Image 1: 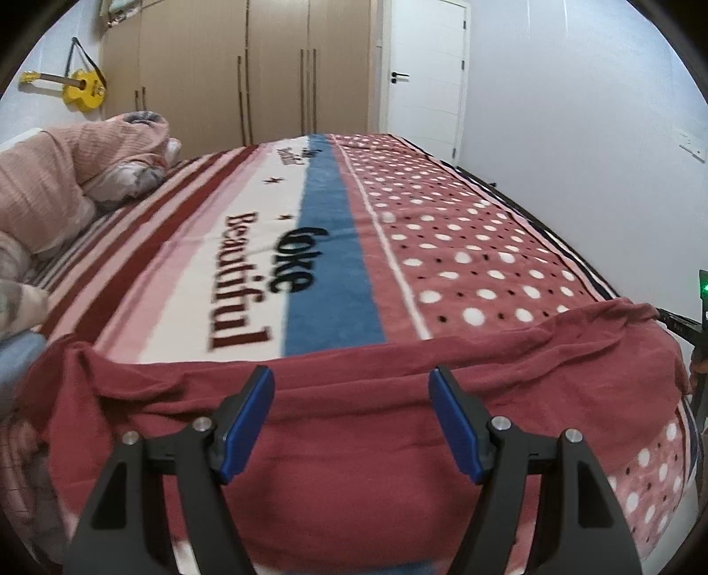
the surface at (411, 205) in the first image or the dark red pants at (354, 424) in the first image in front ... dark red pants at (354, 424) in the first image
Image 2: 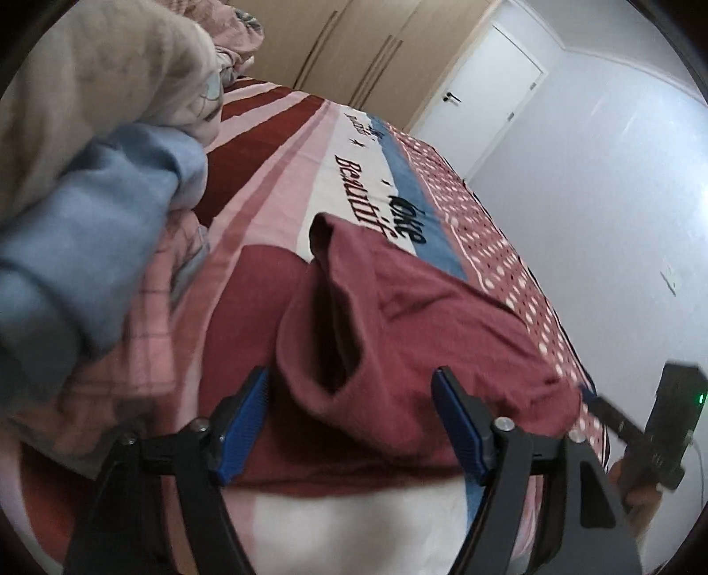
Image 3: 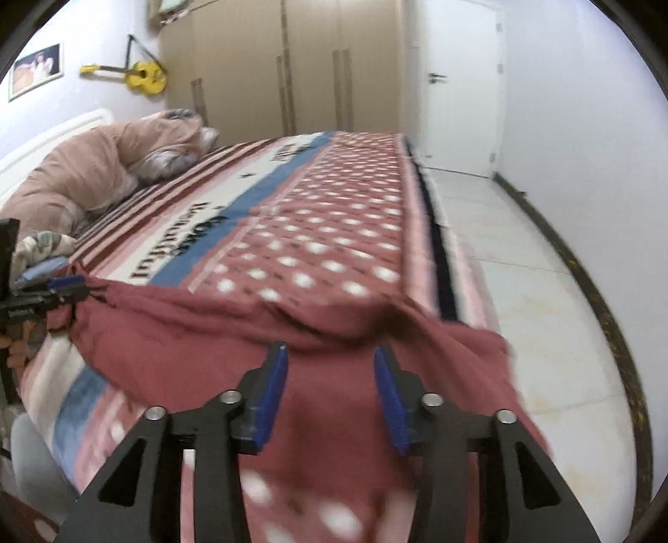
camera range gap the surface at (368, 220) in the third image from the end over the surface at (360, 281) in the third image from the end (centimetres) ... 11
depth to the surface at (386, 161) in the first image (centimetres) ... 66
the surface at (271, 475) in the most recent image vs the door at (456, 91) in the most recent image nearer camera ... surface at (271, 475) in the most recent image
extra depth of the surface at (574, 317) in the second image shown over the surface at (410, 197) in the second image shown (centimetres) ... 84
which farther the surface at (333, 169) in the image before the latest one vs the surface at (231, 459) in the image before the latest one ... surface at (333, 169) in the image before the latest one
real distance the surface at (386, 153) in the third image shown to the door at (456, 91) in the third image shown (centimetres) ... 199
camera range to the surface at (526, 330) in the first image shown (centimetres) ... 19
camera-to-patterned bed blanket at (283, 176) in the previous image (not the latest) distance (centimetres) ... 31
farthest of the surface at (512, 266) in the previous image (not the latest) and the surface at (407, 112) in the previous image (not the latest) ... surface at (407, 112) in the previous image (not the latest)
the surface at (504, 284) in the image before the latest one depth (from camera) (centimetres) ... 39
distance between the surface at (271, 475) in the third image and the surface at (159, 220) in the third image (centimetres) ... 60
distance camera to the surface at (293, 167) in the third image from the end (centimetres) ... 63
